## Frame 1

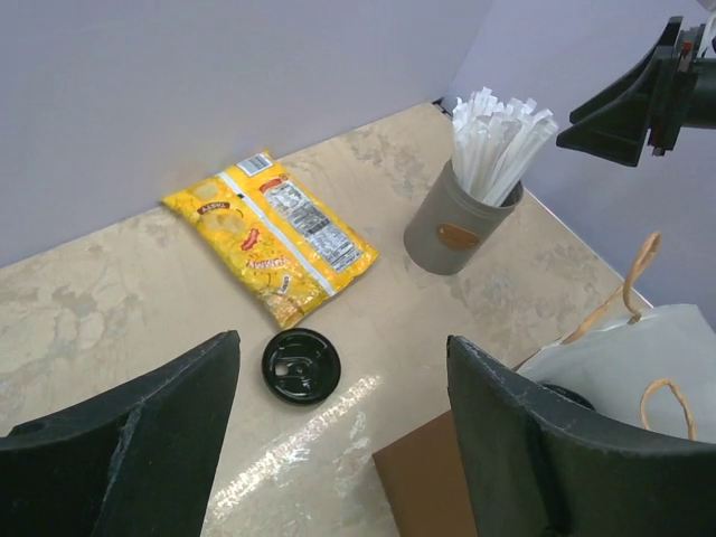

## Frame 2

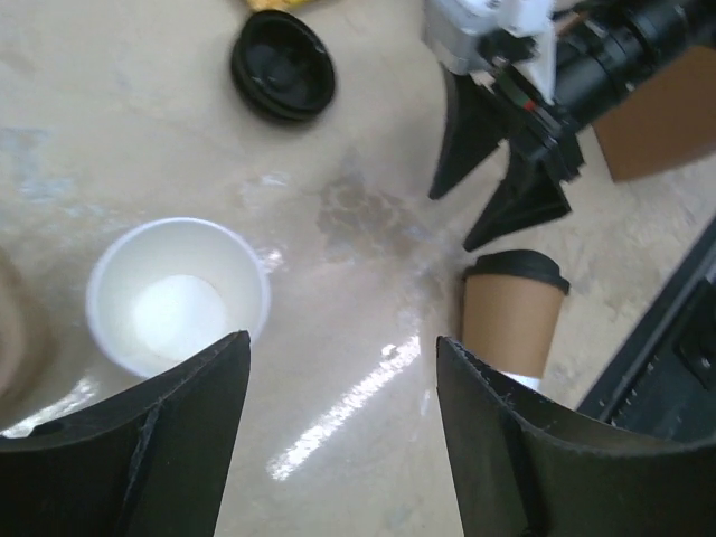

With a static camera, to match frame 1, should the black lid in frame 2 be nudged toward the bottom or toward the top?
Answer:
toward the bottom
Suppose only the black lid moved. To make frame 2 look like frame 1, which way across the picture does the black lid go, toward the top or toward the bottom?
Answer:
toward the bottom
